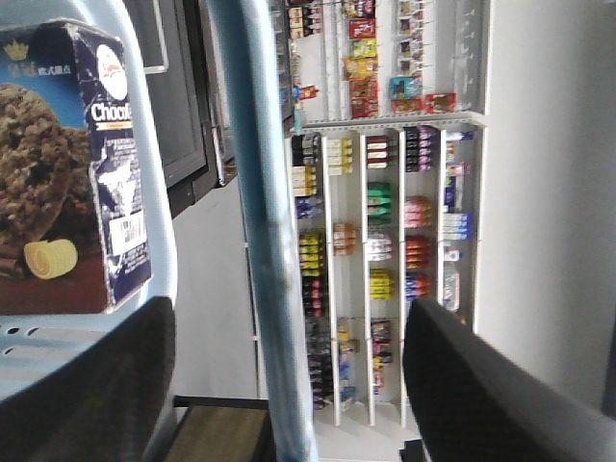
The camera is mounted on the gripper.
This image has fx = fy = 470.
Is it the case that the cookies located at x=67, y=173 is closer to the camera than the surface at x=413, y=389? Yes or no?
no

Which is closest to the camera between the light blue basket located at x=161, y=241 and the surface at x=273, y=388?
the surface at x=273, y=388

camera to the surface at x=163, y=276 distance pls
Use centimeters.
27.2 cm

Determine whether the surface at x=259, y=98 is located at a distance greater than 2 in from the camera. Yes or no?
yes

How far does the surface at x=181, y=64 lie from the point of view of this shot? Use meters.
0.711 m

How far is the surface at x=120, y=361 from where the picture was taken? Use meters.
0.084 m

